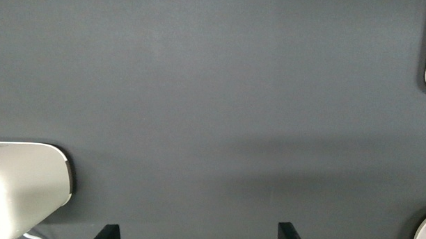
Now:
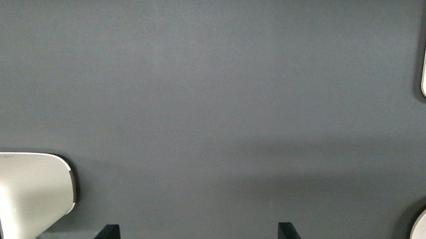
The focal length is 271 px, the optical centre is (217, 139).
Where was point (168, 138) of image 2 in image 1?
[168, 128]
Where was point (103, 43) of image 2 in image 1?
[100, 29]
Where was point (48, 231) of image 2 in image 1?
[43, 222]
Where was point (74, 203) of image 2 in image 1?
[71, 195]
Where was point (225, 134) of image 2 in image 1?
[225, 124]
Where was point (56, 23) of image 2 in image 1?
[51, 8]
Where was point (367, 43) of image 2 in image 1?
[372, 32]
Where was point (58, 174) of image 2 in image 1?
[55, 165]
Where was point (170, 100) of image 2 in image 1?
[170, 89]
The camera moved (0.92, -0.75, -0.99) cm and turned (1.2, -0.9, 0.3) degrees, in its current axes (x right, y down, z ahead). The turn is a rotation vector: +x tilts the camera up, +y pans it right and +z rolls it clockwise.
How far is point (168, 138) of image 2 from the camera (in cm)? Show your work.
In image 1: (168, 128)
Lens distortion: small
Without the rotation = (168, 128) rotated by (-1.2, 0.9, -0.3) degrees = (172, 134)
Shift in x = 172 - 168 = 4 px, too small to triangulate
Estimated depth ~ 52.9 cm
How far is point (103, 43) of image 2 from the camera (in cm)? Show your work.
In image 1: (100, 29)
Lens distortion: small
Without the rotation = (100, 29) rotated by (-1.2, 0.9, -0.3) degrees = (105, 37)
Shift in y = 37 - 43 = -6 px, too small to triangulate
Estimated depth ~ 49.7 cm
